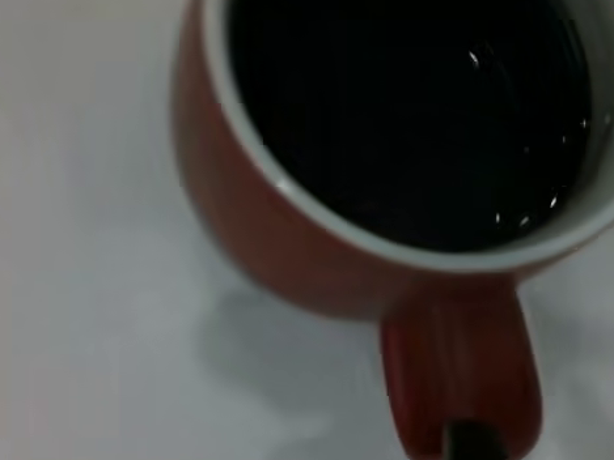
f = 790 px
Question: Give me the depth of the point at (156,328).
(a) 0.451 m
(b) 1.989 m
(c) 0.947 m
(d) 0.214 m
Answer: d

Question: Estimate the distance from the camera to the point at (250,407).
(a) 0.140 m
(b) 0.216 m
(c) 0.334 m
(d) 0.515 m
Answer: b

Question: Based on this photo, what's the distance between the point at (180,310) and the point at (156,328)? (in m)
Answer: 0.008 m.

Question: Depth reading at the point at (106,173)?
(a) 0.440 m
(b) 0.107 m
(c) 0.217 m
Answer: c

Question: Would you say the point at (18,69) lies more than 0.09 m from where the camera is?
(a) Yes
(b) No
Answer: a

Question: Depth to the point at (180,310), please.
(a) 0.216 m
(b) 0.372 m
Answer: a

